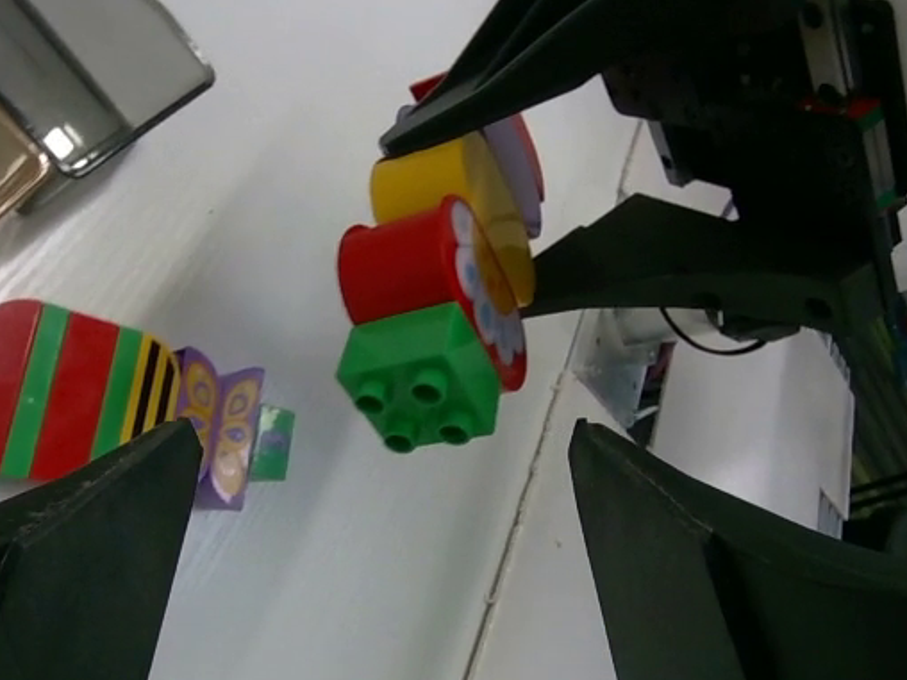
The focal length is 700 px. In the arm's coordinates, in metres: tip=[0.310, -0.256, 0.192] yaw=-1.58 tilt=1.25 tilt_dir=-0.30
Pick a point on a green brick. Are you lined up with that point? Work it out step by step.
Green brick: pixel (415, 372)
Spot straight below the gripper: (95, 489)
Error right in the image ~ 0.016 m
Error up in the image ~ 0.018 m
Image right, in the arm's axes = (cos(yaw), sin(yaw)) = (cos(-1.58), sin(-1.58)) = (-0.009, -1.000)
Image up, in the arm's axes = (-sin(yaw), cos(yaw)) = (1.000, -0.009)
Move = error right * image right + error up * image up = 0.016 * (-0.009, -1.000) + 0.018 * (1.000, -0.009) = (0.018, -0.016) m
Goal = tip + move = (0.310, -0.256) + (0.018, -0.016) = (0.328, -0.272) m
Length of the move = sqrt(0.018**2 + (-0.016)**2) = 0.024 m
Lined up (within 0.02 m)? 0.024 >= 0.02, so no
